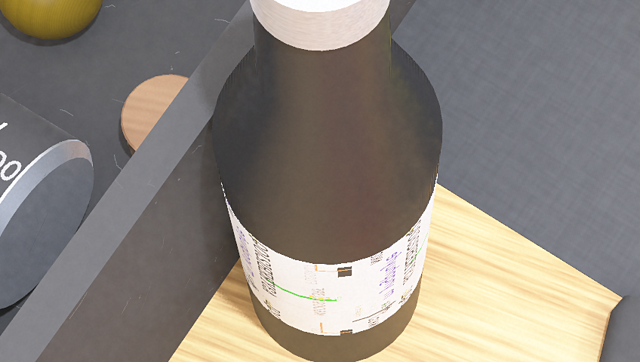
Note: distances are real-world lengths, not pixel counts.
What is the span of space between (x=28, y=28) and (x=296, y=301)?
160 millimetres

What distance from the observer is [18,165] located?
0.437 meters

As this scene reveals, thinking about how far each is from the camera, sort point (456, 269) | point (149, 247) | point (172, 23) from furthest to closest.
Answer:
point (172, 23) > point (456, 269) > point (149, 247)

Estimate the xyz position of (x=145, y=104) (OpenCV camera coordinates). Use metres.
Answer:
(-0.061, -0.027, 0.492)

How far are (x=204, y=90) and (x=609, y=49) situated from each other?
195mm

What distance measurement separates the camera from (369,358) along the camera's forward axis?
48.2cm

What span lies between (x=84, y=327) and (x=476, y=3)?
0.722ft

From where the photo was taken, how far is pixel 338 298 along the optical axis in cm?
40.5

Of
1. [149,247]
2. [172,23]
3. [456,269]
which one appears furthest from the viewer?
[172,23]

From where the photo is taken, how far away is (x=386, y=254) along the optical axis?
0.379 meters

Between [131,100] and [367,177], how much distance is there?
175mm

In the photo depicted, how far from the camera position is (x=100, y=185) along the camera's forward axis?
50.4 cm

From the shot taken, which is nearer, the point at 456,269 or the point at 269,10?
the point at 269,10

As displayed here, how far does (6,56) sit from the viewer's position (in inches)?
20.58

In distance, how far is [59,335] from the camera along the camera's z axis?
0.367 metres

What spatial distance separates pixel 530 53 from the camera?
1.710ft

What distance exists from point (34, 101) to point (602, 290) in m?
0.216

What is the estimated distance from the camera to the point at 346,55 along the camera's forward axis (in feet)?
0.960

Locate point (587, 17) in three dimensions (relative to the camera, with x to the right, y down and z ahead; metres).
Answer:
(0.100, -0.061, 0.526)

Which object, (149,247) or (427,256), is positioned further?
(427,256)

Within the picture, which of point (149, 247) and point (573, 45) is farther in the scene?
point (573, 45)

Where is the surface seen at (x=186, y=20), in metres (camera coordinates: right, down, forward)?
(-0.050, -0.060, 0.526)

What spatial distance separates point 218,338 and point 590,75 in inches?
6.59
